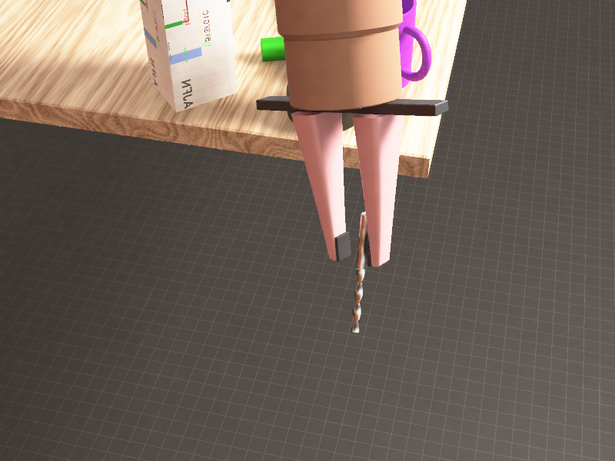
the surface at <364, 104> distance to camera	461 mm
estimated 3D distance, the surface at <593, 316> to the surface at <612, 75>	885 mm
the surface at <316, 41> distance to camera	453 mm
greater camera distance (the surface at <227, 92>, the surface at <612, 75>)	the surface at <612, 75>
the surface at <345, 252> depth estimate	523 mm
depth to the surface at <278, 43>	1019 mm
the surface at <593, 316> distance to camera	1759 mm
